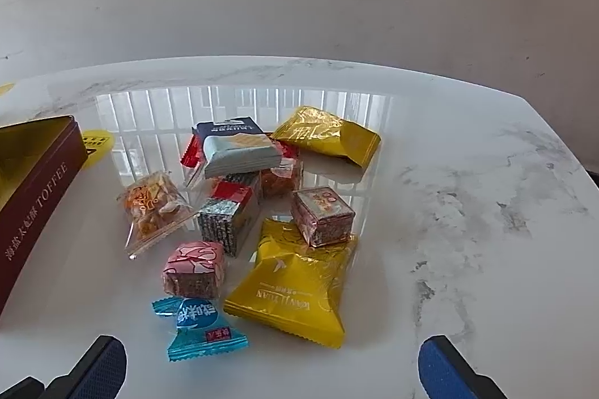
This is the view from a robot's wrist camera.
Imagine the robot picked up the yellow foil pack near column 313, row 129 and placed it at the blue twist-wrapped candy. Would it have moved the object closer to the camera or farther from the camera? closer
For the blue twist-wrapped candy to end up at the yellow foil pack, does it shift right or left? right
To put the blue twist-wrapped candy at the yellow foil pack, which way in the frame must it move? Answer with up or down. up
